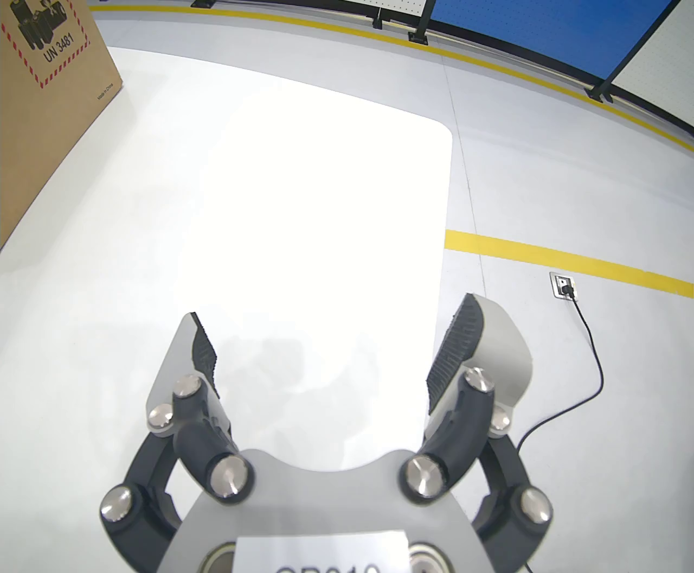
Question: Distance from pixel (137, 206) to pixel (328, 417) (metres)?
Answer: 0.282

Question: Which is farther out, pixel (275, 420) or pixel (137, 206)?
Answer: pixel (137, 206)

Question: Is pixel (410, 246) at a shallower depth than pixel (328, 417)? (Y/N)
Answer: N

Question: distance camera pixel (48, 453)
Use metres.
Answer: 0.183

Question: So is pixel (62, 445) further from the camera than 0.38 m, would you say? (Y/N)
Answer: N

